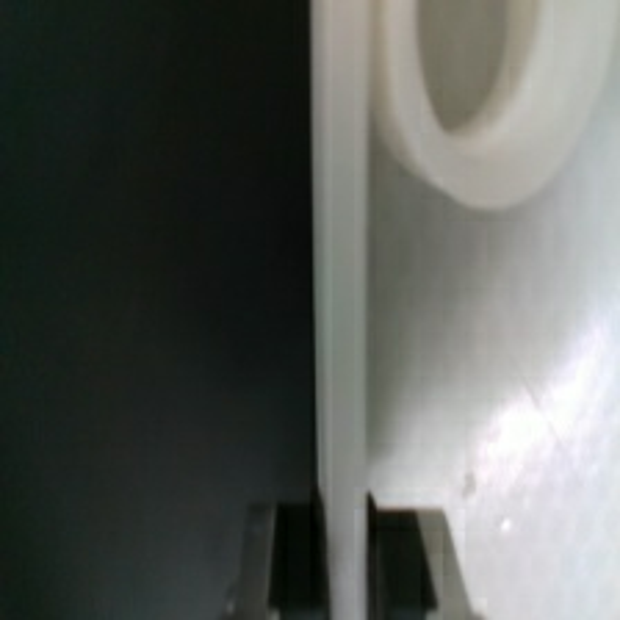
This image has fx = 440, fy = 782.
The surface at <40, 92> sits 10 cm from the camera.
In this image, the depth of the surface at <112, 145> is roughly 10 cm.
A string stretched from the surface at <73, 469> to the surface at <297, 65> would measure 8 cm.
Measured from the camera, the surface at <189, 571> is 12 cm away.
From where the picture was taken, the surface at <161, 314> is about 11 cm away.
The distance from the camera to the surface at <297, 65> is 10 cm.
